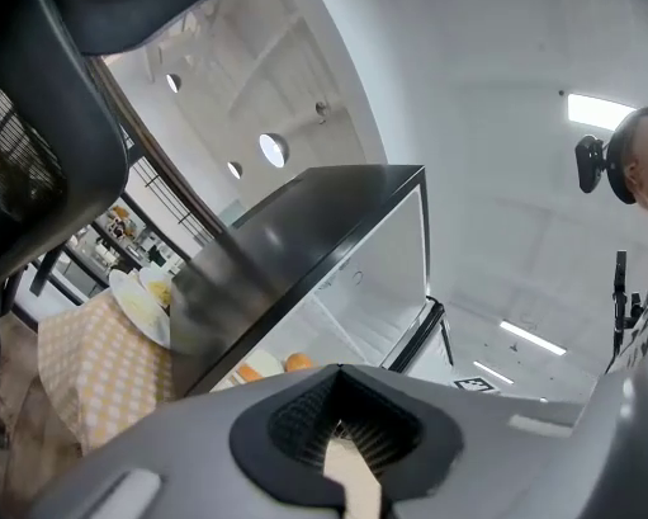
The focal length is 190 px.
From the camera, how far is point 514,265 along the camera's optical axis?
2250 millimetres

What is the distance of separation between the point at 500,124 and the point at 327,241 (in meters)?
2.678

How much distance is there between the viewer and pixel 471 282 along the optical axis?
126.16 inches

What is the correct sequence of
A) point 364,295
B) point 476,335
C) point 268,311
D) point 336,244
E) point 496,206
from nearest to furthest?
1. point 268,311
2. point 336,244
3. point 364,295
4. point 496,206
5. point 476,335

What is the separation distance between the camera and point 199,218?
2.472ft

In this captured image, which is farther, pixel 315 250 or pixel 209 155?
pixel 209 155

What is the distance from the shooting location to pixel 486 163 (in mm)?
1797

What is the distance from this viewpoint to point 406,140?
4.467 feet

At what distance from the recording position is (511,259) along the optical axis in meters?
2.234

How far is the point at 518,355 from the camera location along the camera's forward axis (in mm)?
2854

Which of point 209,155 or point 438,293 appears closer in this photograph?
point 438,293

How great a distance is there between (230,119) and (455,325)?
708.6 centimetres

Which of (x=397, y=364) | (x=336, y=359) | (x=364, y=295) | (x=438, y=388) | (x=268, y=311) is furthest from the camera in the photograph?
(x=364, y=295)

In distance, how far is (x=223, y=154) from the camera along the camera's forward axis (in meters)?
4.138

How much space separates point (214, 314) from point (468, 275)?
4217 millimetres

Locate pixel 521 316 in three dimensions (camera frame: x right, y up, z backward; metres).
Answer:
(3.919, -1.081, -2.554)

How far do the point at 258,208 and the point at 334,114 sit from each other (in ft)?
9.303

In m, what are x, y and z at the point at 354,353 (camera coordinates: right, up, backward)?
(0.080, -0.258, -0.482)

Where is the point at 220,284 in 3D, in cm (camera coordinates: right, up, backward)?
(-14.7, -3.4, -25.6)

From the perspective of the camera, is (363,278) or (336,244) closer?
(336,244)

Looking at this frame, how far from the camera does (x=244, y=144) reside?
3.927 metres

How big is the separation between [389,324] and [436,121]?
209.5 cm

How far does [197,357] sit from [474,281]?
4.292 meters
